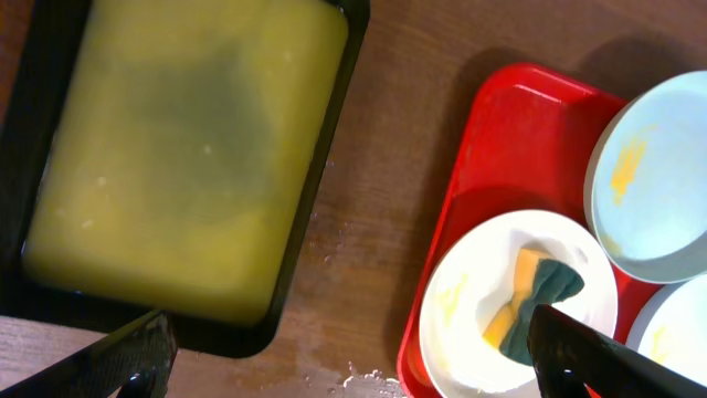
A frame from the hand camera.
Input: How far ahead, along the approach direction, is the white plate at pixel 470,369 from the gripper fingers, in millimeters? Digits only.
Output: 147
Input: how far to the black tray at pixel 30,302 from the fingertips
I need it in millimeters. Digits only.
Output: 254
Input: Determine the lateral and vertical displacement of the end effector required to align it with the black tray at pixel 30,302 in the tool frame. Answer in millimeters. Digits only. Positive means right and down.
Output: -212, 90
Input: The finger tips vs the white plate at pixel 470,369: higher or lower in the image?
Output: higher
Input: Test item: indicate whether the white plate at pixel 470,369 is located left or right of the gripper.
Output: right
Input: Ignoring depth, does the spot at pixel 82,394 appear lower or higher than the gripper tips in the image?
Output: lower
